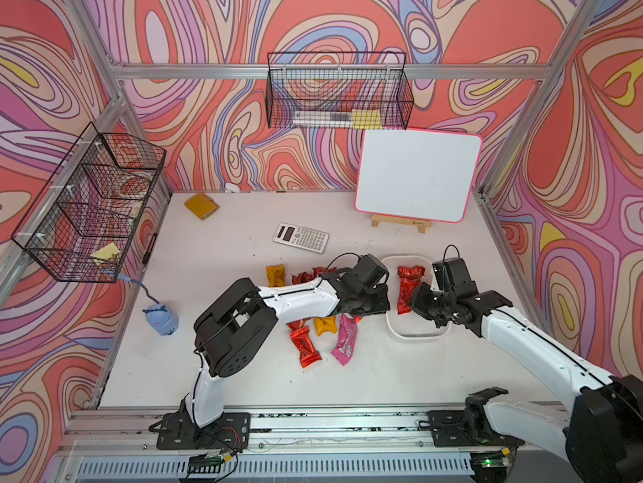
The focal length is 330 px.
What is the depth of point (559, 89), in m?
0.90
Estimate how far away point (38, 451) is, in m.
0.68
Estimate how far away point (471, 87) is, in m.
0.97
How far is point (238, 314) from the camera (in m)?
0.55
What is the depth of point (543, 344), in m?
0.50
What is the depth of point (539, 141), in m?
1.00
